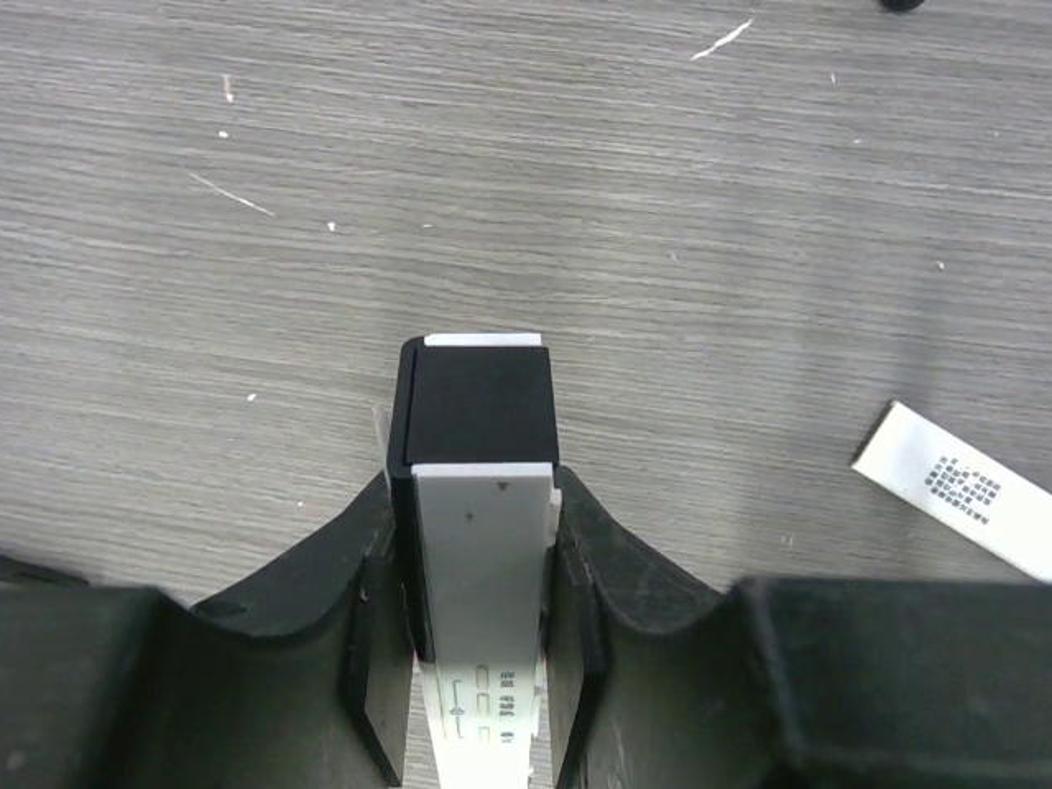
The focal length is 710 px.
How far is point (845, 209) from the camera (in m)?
0.258
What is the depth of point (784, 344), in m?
0.261
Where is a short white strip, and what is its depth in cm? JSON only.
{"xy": [918, 461], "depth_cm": 25.5}
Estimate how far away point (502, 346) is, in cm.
11.6
